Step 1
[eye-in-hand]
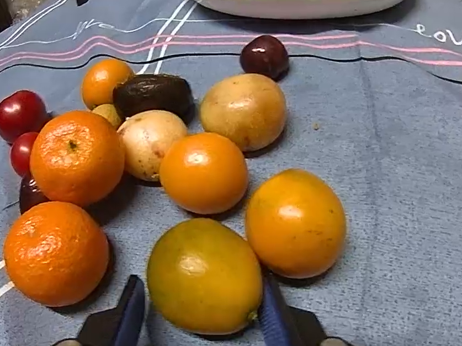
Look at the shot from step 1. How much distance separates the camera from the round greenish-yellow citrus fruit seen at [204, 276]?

~10.0 cm

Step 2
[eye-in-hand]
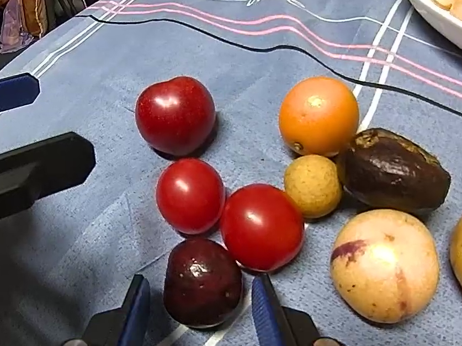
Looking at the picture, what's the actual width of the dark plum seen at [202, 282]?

~2.8 cm

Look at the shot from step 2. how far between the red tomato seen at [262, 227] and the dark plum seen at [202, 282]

~2.8 cm

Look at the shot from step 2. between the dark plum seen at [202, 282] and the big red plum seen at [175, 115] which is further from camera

the big red plum

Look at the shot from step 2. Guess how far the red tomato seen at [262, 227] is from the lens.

~11.5 cm

